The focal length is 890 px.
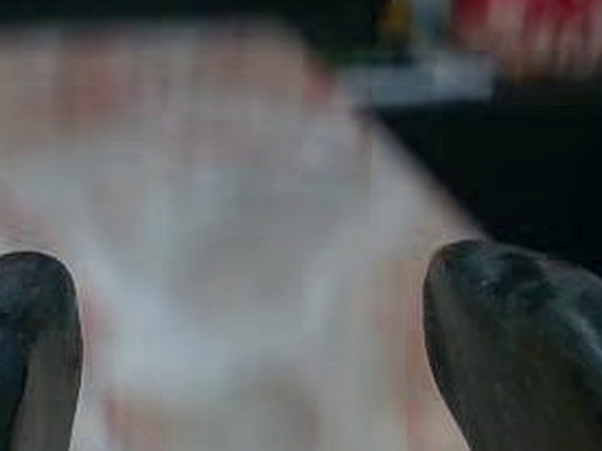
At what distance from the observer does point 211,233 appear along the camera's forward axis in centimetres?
42.2

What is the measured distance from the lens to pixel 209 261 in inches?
15.62

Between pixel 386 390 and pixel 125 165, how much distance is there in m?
0.238

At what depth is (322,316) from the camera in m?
0.361

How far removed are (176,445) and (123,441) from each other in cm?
1.7

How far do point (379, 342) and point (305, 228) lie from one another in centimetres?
10.0

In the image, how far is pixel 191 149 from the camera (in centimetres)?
52.3

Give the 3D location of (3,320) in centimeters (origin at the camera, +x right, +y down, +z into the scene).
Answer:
(-2.6, 0.9, 7.5)

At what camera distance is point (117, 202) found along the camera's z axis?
0.450m

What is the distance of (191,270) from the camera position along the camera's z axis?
38.9 centimetres

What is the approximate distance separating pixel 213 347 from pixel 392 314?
0.253 feet

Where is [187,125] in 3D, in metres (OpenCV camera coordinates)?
(-0.074, -0.064, 0.561)

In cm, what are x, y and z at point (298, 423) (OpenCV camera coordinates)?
(-0.2, 6.7, 30.0)

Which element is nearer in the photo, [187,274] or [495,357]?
[495,357]

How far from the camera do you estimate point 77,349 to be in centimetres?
10.6

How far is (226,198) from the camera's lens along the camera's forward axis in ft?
1.520

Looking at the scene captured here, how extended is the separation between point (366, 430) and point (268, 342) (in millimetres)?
59

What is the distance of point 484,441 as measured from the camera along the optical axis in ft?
0.308

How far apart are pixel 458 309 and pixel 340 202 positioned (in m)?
0.371
